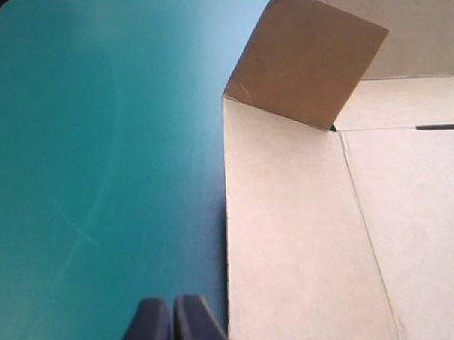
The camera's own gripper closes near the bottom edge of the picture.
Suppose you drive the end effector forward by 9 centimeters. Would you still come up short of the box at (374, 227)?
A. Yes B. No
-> A
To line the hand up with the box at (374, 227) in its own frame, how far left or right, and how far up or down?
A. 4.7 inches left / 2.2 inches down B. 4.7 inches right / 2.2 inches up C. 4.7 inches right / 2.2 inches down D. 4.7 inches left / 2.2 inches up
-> C
